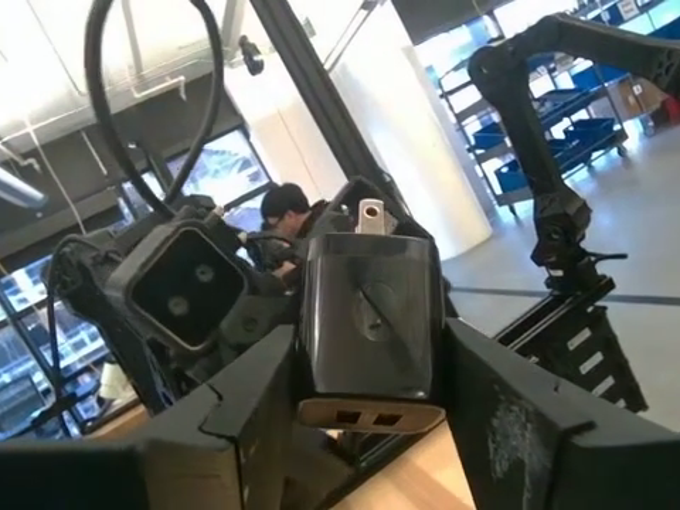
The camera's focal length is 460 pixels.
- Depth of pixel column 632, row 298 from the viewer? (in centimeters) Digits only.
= 234
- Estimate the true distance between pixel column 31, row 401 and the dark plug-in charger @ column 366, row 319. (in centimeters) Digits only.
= 478
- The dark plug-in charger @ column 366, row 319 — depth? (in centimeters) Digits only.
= 10
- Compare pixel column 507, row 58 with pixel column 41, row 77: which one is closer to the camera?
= pixel column 507, row 58
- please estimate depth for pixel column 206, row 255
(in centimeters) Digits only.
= 21
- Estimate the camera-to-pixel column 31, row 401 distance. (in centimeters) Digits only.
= 386
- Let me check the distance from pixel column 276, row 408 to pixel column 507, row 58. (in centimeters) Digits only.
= 65
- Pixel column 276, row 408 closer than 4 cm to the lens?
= No
